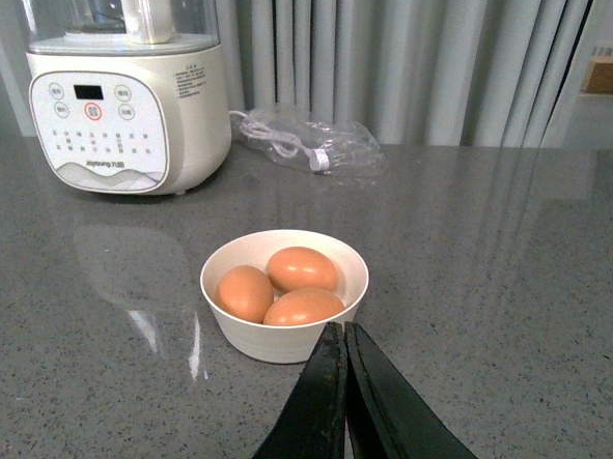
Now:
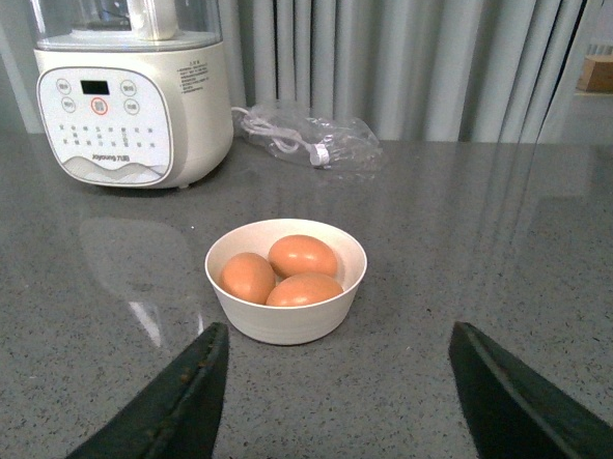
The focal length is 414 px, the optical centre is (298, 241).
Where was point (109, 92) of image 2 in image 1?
[103, 97]
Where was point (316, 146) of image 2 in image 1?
[316, 151]
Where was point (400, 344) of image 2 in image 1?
[403, 362]
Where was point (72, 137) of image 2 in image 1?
[65, 143]
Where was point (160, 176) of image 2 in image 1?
[156, 183]
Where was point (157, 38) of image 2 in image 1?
[152, 42]
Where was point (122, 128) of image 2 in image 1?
[117, 134]
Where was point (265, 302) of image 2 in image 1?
[262, 319]
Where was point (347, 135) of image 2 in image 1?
[348, 140]
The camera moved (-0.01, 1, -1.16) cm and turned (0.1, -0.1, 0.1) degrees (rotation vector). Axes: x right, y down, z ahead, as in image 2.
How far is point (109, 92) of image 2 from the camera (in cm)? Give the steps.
In image 1: (103, 97)
Lens distortion: small
Without the rotation = (103, 97) rotated by (-0.1, 0.1, -0.1) degrees = (104, 98)
Parallax in y = 98 − 92 = 6 px, too small to triangulate
Depth ≈ 43.2 cm
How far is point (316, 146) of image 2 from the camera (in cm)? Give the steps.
In image 1: (316, 151)
Lens distortion: small
Without the rotation = (316, 151) rotated by (-0.1, 0.1, -0.1) degrees = (317, 152)
Parallax in y = 152 − 146 = 6 px, too small to triangulate
Depth ≈ 59.5 cm
